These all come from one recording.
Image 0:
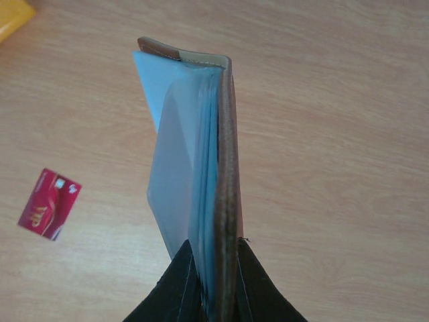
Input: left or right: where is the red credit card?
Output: Left
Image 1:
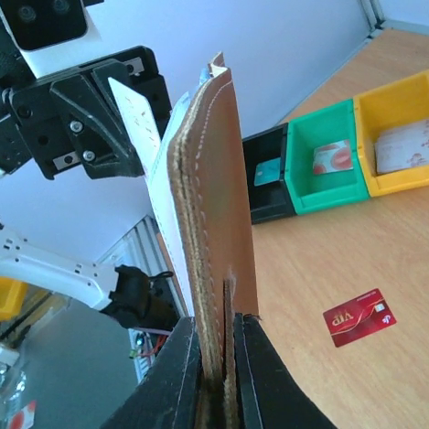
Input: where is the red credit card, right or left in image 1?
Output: Right
